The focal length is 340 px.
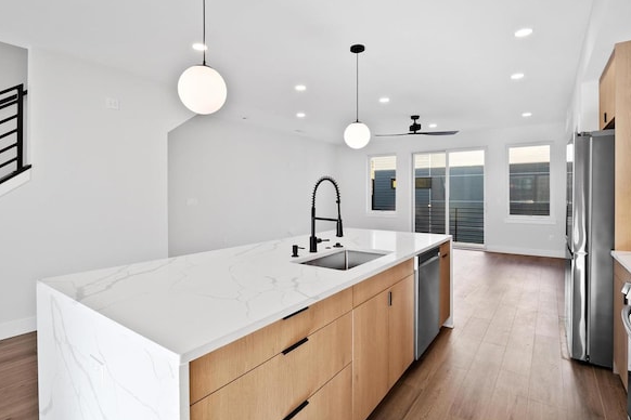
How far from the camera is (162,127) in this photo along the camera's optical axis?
13.6 feet

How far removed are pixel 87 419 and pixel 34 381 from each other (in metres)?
1.60

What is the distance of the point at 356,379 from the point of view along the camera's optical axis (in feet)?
5.52

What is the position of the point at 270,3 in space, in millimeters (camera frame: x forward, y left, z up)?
(2481, 334, 1528)

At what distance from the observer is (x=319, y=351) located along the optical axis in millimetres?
1406

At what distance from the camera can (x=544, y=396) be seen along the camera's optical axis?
2.16 meters

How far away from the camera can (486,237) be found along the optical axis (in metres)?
7.54

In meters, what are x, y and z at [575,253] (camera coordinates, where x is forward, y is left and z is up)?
(2.56, -1.90, -0.32)

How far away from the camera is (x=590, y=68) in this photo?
306 cm

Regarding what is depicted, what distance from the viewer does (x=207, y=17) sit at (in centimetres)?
267

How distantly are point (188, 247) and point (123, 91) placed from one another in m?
2.58

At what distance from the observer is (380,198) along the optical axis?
9066 mm

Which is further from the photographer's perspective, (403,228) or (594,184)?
(403,228)

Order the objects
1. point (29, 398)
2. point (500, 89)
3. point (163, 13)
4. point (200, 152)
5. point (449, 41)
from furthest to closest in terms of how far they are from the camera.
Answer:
point (200, 152)
point (500, 89)
point (449, 41)
point (163, 13)
point (29, 398)

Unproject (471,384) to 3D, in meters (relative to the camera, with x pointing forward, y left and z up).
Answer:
(2.28, -1.01, -1.14)

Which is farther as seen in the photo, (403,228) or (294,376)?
(403,228)

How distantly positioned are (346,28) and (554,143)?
5.96 meters

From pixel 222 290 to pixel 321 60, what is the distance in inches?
115

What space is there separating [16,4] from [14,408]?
2.79 metres

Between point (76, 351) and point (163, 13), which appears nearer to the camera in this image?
point (76, 351)

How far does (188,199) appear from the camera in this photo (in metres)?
5.45

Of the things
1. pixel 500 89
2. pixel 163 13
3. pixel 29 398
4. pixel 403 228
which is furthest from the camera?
pixel 403 228

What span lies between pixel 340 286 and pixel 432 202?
733 centimetres
